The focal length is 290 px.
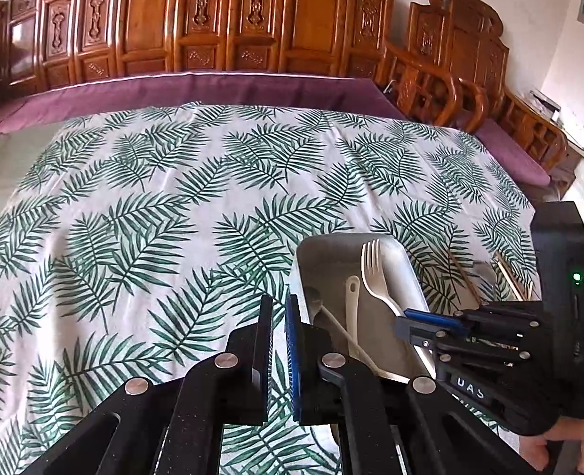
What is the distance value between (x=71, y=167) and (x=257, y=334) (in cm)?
48.5

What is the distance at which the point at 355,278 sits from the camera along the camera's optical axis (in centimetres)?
30.2

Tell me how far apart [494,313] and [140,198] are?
0.42 metres

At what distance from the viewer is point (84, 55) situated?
2.728 ft

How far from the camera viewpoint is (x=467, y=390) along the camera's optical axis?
0.396ft

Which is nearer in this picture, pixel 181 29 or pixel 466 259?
pixel 466 259

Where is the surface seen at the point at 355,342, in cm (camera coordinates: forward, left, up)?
(26.8, -6.3, -10.3)

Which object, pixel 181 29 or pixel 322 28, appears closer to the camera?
pixel 181 29

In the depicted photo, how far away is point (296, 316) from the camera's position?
0.347 feet

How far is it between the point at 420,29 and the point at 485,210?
1082mm

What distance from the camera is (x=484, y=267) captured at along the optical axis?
37.3 cm

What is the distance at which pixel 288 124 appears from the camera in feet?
1.77

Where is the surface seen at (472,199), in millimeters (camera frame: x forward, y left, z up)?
(483, -353, 73)

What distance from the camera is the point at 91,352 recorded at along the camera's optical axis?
0.22 metres

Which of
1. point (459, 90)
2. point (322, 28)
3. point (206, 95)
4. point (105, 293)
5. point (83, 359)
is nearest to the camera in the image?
point (83, 359)

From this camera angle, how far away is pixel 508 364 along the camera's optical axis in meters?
0.12

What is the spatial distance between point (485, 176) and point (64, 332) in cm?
81.2

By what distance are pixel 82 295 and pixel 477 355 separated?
0.36 meters

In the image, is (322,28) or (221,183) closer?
(221,183)

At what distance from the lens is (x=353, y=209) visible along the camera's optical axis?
1.328ft

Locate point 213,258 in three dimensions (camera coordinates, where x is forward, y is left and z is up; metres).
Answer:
(0.317, 0.088, -0.024)

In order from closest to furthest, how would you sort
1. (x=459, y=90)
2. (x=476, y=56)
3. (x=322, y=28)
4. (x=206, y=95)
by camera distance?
(x=459, y=90), (x=206, y=95), (x=322, y=28), (x=476, y=56)

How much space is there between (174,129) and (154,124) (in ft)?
0.17
